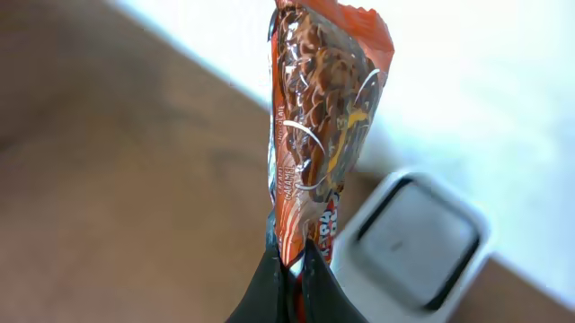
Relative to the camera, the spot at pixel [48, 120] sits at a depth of 30.9 centimetres.
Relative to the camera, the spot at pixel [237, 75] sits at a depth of 37.9 centimetres.
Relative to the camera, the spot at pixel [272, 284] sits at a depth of 6.8 centimetres.
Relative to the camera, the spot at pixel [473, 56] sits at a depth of 20.0 centimetres.
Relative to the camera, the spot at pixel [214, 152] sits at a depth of 32.1 centimetres.
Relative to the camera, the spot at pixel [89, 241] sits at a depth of 24.7 centimetres.
